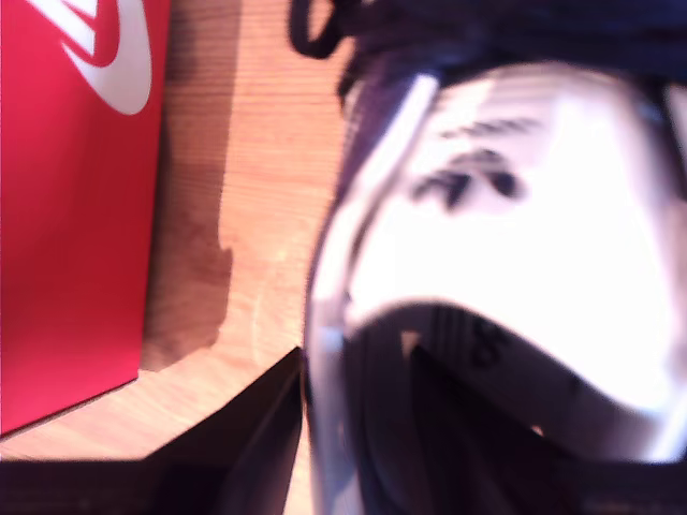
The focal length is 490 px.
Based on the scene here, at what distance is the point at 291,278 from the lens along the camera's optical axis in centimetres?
18.9

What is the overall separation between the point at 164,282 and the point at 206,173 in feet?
0.164

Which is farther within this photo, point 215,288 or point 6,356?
point 215,288

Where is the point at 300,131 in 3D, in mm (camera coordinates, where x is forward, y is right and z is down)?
(185, -19, -48)

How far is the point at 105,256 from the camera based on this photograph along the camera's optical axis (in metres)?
0.174

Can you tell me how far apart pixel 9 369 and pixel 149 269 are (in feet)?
0.238

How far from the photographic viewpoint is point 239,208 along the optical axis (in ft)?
0.637

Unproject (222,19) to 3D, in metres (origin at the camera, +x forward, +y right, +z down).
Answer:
(0.191, -0.050, -0.093)

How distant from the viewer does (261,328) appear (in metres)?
0.194

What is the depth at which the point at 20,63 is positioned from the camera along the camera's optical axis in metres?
0.136

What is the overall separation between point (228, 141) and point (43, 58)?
0.219ft

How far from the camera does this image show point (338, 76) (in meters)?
0.179

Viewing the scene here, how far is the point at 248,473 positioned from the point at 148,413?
5.96 inches

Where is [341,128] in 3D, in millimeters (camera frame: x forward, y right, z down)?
(179, -3, -48)

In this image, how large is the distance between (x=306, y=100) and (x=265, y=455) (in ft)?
0.434

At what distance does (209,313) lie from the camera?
0.659ft

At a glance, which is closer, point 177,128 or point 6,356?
point 6,356

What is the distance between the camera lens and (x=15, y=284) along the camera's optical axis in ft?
0.462

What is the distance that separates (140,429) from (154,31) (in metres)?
0.165

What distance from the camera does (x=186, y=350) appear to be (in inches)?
8.09

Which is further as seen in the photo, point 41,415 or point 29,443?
point 29,443

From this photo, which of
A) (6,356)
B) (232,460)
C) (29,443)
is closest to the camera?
(232,460)

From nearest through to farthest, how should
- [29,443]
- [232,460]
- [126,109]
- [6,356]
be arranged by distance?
1. [232,460]
2. [6,356]
3. [126,109]
4. [29,443]
